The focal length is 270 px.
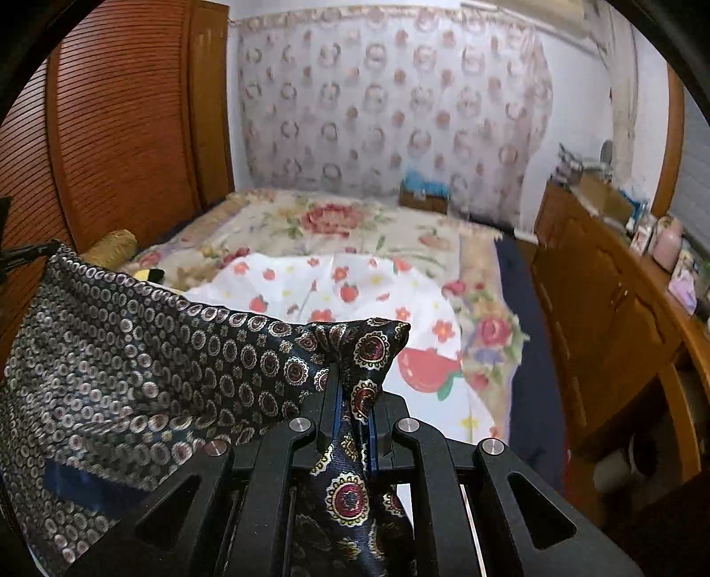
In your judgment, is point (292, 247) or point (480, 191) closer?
point (292, 247)

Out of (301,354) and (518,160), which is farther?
(518,160)

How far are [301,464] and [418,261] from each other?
0.824 meters

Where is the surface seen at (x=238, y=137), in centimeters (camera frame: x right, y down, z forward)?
(-93.4, -128.7, 174.6)

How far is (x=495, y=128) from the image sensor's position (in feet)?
4.307

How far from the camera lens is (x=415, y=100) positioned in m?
1.367

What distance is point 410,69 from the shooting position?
1.229m

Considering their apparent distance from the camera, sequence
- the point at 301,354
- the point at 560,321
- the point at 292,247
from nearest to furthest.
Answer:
the point at 301,354 < the point at 292,247 < the point at 560,321

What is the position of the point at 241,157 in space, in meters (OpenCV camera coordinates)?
(-0.934, -1.156, 1.864)

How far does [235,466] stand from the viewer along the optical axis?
0.199 feet

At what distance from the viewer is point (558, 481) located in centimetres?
30.5

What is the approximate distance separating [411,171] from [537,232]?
0.974 metres

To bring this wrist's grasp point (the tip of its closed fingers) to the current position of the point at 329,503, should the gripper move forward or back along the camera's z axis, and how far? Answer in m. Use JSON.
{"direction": "back", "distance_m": 0.058}

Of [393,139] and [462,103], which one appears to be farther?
[393,139]

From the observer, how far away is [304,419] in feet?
0.264

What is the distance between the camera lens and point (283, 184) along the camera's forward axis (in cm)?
194.8

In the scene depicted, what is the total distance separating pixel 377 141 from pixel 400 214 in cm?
82.2

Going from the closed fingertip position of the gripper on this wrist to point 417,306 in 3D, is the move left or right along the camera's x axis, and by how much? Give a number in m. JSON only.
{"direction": "right", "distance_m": 0.125}

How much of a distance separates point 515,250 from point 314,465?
45.58 inches

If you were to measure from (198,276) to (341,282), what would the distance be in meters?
0.417

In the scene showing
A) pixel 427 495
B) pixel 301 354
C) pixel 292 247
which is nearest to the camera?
pixel 427 495

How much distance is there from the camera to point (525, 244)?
1.571 m

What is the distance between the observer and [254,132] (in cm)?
171.0

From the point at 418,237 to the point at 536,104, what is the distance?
136.1cm

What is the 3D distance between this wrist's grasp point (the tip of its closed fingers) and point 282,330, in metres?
0.049

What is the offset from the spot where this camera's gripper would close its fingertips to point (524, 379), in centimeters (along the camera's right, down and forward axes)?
(36.1, 13.2, 37.0)

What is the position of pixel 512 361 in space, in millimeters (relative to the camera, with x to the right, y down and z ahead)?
(348, 135, 538)
